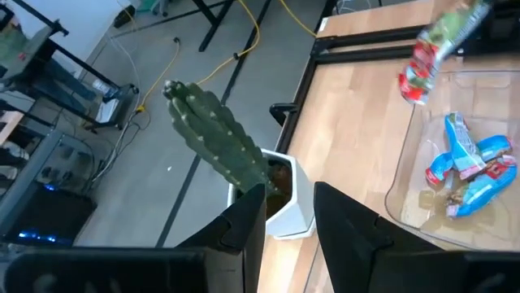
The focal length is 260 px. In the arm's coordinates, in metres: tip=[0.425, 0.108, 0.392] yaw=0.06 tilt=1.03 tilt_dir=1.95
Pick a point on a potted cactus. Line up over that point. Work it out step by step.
Potted cactus: pixel (249, 166)
Going straight down, the gripper lands at: (388, 292)
Gap right in the image ≈ -0.119 m
Gap up in the image ≈ 0.135 m
Image right, in the arm's axes = (cos(yaw), sin(yaw)) = (cos(0.06), sin(0.06)) = (0.998, 0.060)
Image up, in the arm's axes = (-sin(yaw), cos(yaw)) = (-0.060, 0.998)
Move = gap right × image right + gap up × image up = -0.119 × (0.998, 0.060) + 0.135 × (-0.060, 0.998) = (-0.127, 0.128) m
Goal = tip + move = (0.425, 0.108) + (-0.127, 0.128) = (0.298, 0.236) m
Distance to move = √((-0.127)² + 0.128²) = 0.180 m
Lined up already (within 0.02 m)? 0.180 ≥ 0.02, so no
